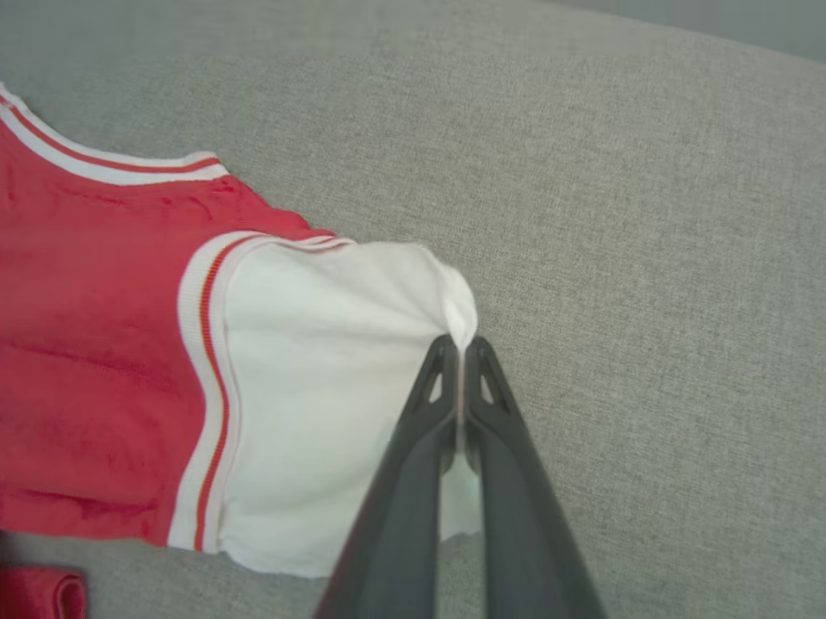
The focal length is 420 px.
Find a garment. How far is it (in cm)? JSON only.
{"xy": [159, 345], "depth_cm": 15.0}
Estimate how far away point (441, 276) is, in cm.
12.1
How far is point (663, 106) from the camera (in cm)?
21.8
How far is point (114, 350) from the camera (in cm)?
15.8
